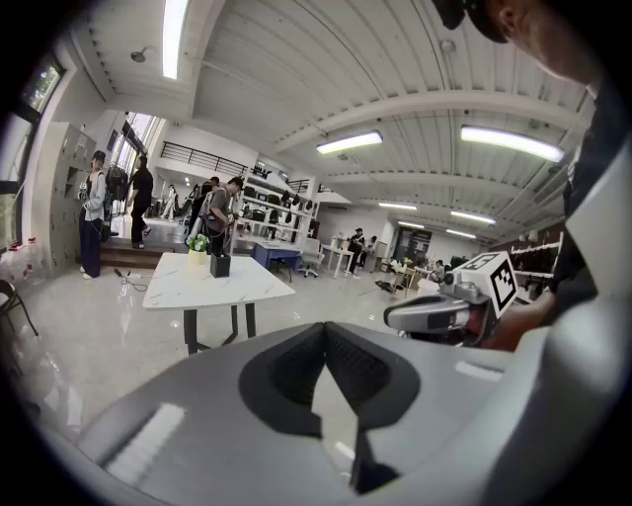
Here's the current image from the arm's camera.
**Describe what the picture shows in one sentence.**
A fisheye view from a gripper with dark jaws shows a bright, white-ceilinged workspace with a white table, shelves and several people in the background.

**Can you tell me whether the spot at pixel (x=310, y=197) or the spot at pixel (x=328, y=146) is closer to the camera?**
The spot at pixel (x=328, y=146) is in front.

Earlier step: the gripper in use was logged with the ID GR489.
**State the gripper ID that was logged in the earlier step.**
GR489

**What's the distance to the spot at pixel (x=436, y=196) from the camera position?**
Roughly 10.9ft.

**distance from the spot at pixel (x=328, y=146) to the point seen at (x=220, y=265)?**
Roughly 8.1ft.

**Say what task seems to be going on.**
Someone seems to be handling hand-held grippers near a table, but the exact task isn't clear.

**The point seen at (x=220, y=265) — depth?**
That's 2.3ft.

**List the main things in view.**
Gripper jaws, white table, potted plant, black container, marker cube, people, shelves, ceiling lights

